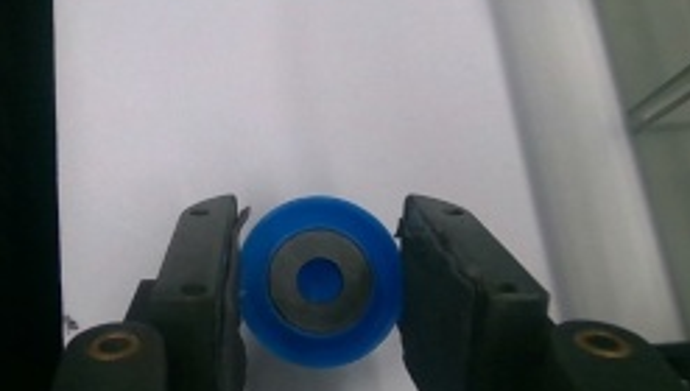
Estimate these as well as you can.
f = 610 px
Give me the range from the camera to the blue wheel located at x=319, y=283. Around 0.090 meters.
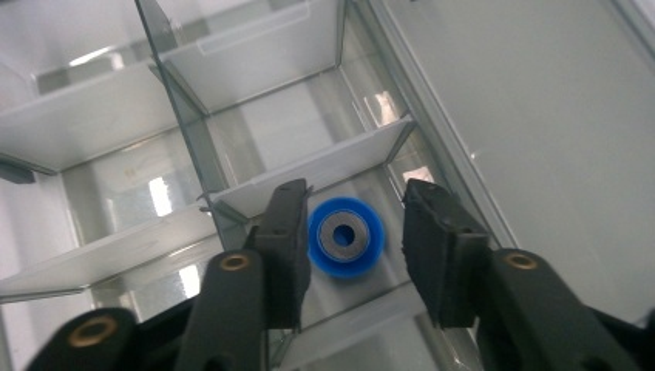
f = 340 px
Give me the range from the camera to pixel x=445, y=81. Around 0.147 meters.
